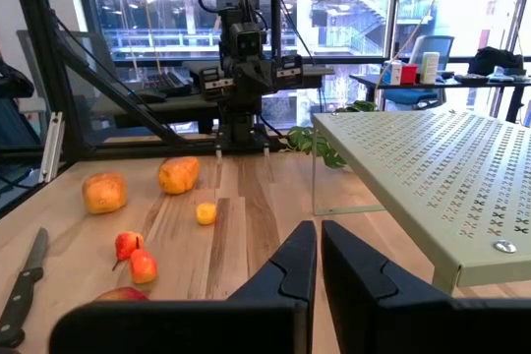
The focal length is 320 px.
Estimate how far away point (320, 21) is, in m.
3.346
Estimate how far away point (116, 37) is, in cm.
315.6
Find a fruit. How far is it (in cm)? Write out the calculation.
Location: (179, 170)
Endpoints: (158, 176), (197, 176)
Span in the image = 197 − 158 = 39 px
True span ≈ 6.3 cm
Distance = focal length × true span / span in the image = 320 × 6.3 / 39 = 51.7 cm
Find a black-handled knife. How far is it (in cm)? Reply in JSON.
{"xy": [8, 335], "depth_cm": 26.9}
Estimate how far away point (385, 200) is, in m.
0.208
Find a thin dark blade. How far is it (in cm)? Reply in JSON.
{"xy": [36, 254], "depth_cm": 38.4}
